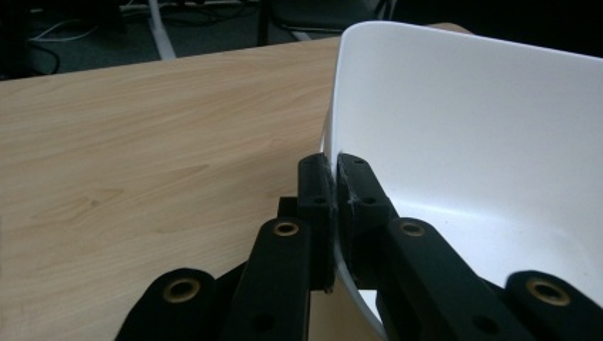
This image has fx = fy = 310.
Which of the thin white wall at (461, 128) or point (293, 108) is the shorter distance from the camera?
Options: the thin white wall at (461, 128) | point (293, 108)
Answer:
the thin white wall at (461, 128)
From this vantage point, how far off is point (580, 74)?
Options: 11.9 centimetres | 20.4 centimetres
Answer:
20.4 centimetres
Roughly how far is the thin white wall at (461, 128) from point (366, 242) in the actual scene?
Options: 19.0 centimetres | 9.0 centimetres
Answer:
19.0 centimetres
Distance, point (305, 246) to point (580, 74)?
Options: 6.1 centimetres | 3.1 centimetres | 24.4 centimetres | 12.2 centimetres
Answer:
24.4 centimetres
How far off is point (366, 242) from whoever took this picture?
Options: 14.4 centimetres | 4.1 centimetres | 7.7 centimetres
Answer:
7.7 centimetres
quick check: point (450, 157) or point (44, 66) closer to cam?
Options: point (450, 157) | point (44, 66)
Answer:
point (450, 157)
